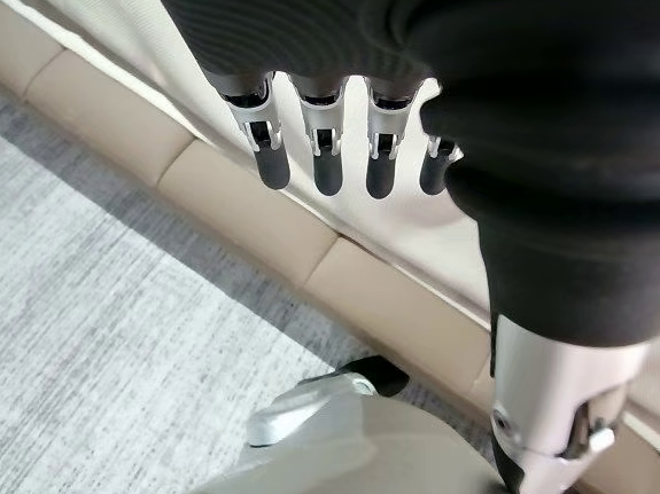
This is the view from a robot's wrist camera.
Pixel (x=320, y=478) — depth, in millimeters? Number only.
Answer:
95
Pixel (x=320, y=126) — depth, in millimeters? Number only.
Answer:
151
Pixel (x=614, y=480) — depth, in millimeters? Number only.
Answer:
359
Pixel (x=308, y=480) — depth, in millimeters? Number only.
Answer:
94
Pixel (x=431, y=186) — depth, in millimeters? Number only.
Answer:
157
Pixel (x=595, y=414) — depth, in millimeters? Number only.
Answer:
64
